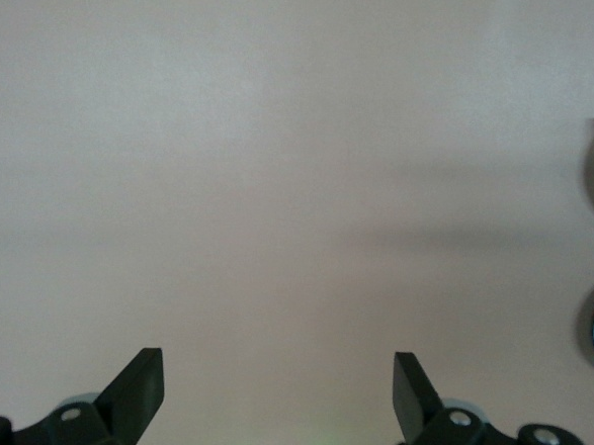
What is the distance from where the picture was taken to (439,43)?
0.510 meters

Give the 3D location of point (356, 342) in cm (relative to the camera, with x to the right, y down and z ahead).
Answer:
(9.3, 18.7, 60.9)

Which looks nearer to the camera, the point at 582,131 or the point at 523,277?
the point at 582,131

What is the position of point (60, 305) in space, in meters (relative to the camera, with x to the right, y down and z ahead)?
(-0.376, 0.132, 0.624)

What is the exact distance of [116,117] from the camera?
553 mm

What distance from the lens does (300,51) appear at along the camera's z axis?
521mm

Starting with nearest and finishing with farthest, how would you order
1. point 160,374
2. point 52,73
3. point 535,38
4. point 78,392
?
1. point 160,374
2. point 535,38
3. point 52,73
4. point 78,392

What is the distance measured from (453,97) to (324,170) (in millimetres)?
200

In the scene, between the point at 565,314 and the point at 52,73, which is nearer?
the point at 52,73

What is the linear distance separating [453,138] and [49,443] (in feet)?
1.792

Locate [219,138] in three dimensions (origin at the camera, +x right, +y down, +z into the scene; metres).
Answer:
(-0.109, -0.119, 0.552)

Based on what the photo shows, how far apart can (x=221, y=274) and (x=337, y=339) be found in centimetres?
20.6

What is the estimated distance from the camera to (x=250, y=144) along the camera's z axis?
552 millimetres

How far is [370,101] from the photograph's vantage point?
0.531 metres

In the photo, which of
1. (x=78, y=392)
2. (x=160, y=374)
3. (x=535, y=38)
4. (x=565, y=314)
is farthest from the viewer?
(x=78, y=392)

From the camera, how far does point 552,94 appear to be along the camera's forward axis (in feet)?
1.694

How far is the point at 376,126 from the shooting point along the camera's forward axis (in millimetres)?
538

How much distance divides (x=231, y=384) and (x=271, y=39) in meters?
0.526

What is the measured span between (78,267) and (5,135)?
8.50 inches

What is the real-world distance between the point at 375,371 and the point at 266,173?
1.164 ft

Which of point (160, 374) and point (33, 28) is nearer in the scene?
point (160, 374)

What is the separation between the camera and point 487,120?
0.528 m

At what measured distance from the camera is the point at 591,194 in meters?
0.542
